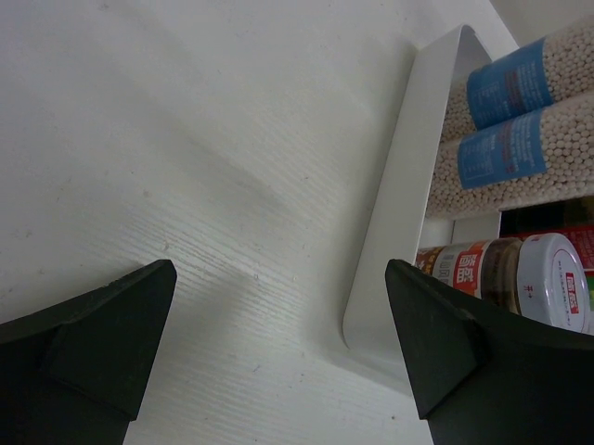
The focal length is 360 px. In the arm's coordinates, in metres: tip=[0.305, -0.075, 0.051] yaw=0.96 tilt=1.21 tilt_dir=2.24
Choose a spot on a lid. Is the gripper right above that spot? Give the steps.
Lid: pixel (553, 296)
Spot straight below the gripper: (231, 275)
Gap right in the picture: about 0.117 m
Gap up in the picture: about -0.011 m
Picture right, in the arm's axes = (cos(yaw), sin(yaw)) = (cos(0.96), sin(0.96)) = (0.574, 0.819)
Picture up, in the arm's axes = (-sin(yaw), cos(yaw)) = (-0.819, 0.574)
Move = gap right * picture right + gap up * picture up = 0.117 * (0.574, 0.819) + (-0.011) * (-0.819, 0.574) = (0.076, 0.090) m
New position = tip + move = (0.305, -0.075) + (0.076, 0.090) = (0.381, 0.015) m
Distance to move = sqrt(0.076^2 + 0.090^2) = 0.118 m
Lined up (within 0.02 m)? 0.118 >= 0.02, so no
